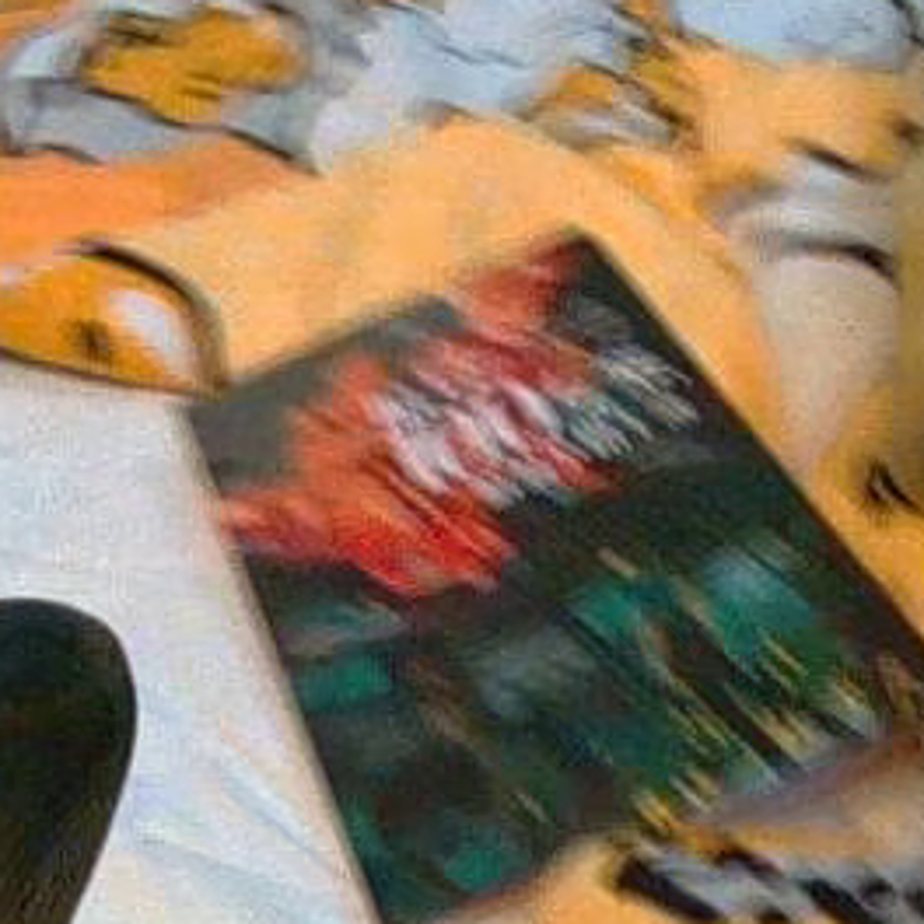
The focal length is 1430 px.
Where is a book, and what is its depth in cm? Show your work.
Position in the image: (558, 603)
Endpoints: (285, 668), (783, 470)
Apparent size = sqrt((783 - 285)**2 + (668 - 470)**2) = 536 px
Actual size ~ 13.7 cm
Distance from the camera = focal length * actual size / apparent size = 1430 * 13.7 / 536 = 36.6 cm
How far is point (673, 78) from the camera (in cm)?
51.7
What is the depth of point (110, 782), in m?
0.102
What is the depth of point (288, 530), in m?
0.392
